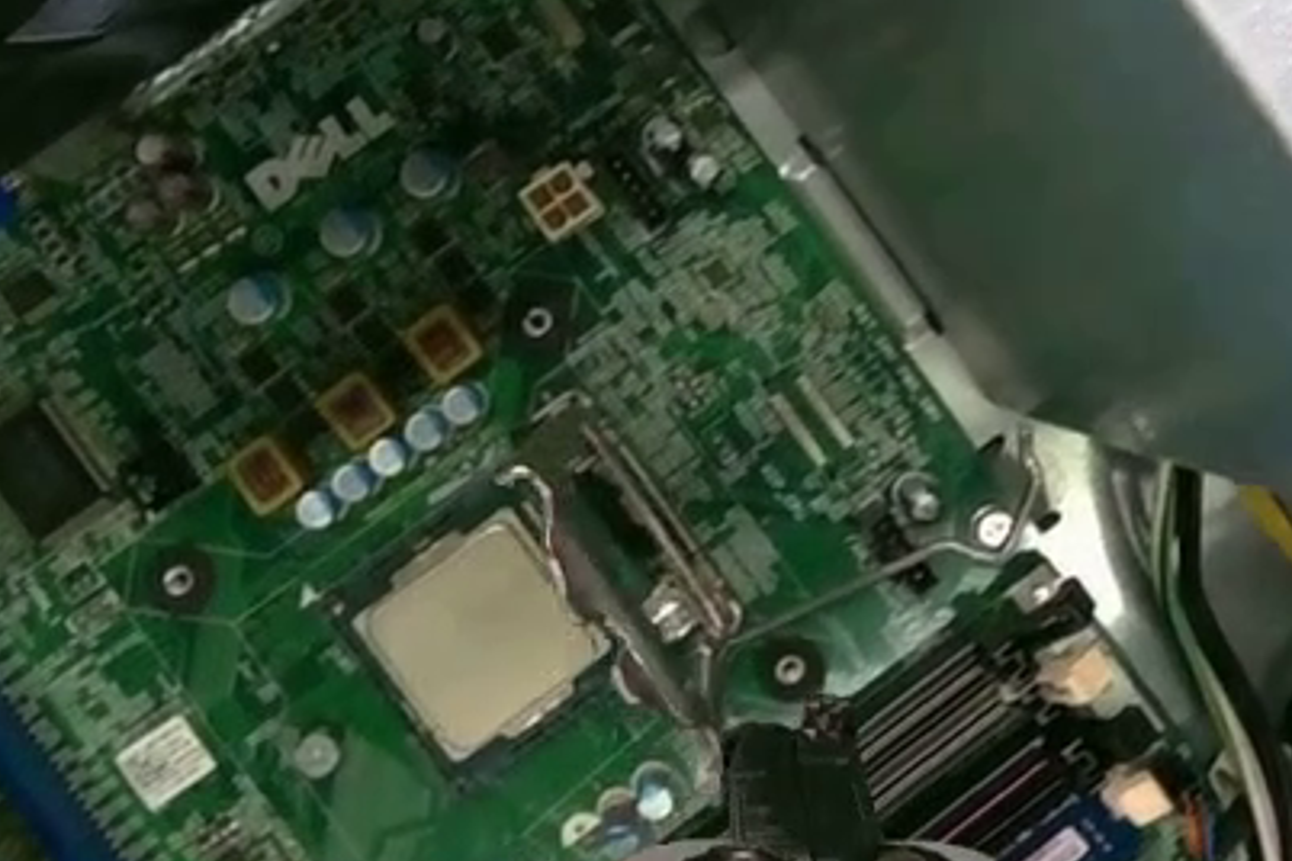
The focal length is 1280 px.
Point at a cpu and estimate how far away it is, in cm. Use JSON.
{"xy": [474, 634], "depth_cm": 21.5}
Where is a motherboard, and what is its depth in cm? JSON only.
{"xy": [175, 419], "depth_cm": 21.8}
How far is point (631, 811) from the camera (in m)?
0.22
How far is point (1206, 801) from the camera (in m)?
0.22
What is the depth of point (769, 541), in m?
0.23
